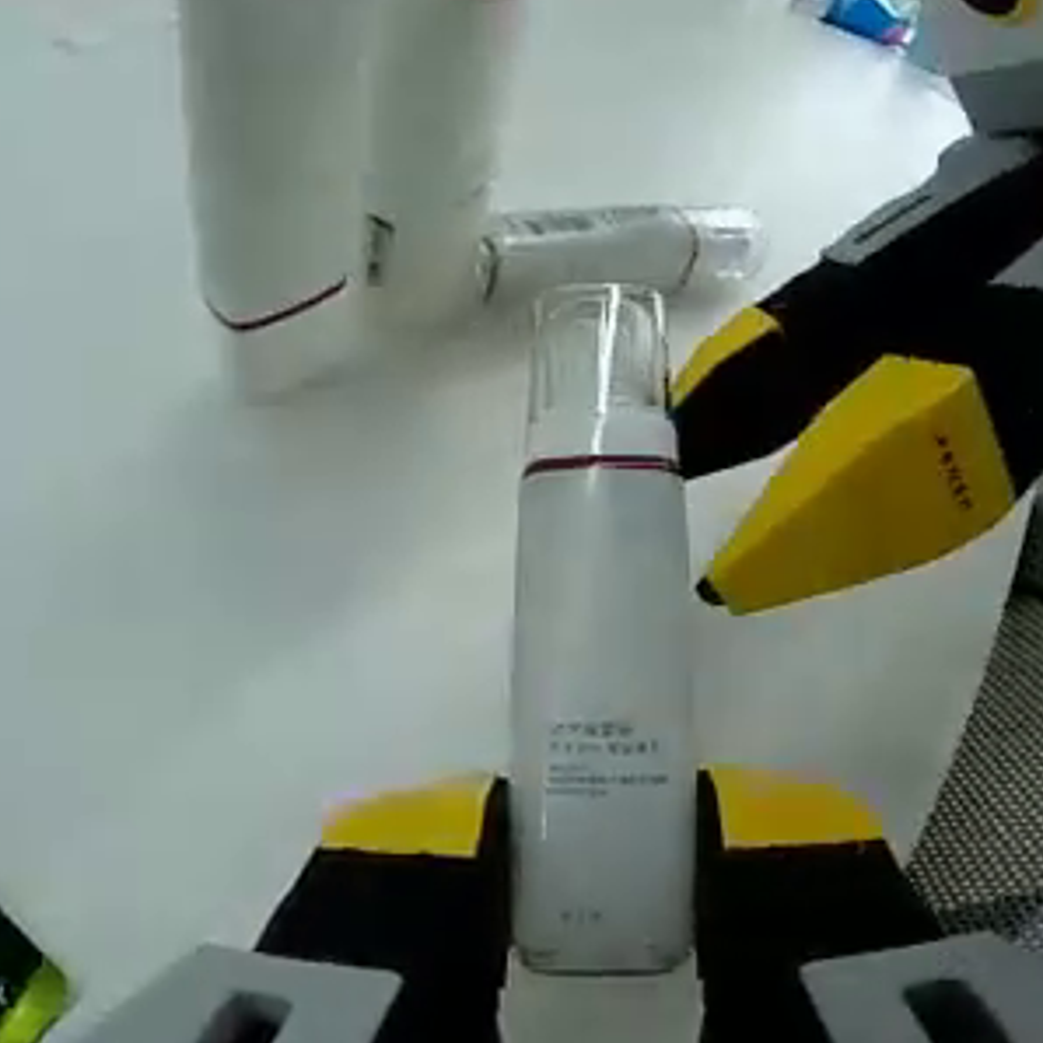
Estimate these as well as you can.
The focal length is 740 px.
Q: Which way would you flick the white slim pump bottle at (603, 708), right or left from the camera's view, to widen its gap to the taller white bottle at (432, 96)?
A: right
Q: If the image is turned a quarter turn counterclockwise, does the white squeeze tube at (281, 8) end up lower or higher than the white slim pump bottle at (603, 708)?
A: lower
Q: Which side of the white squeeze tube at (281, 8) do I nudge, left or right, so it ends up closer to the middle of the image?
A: left
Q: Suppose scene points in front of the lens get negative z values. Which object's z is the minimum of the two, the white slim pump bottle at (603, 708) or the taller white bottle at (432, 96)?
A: the taller white bottle
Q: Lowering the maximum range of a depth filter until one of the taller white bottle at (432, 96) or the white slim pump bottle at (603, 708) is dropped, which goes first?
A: the taller white bottle
